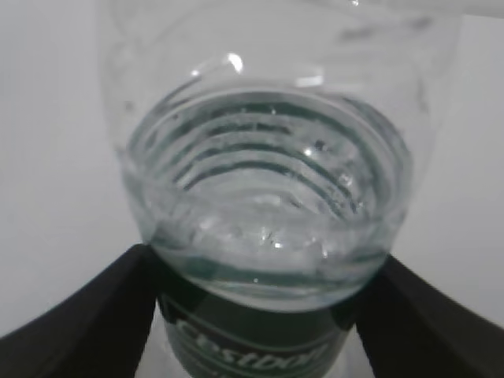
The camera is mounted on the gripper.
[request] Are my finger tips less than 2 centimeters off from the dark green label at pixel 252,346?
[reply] nope
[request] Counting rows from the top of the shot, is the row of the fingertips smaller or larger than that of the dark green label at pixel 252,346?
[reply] smaller
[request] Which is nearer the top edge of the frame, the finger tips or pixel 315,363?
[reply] the finger tips
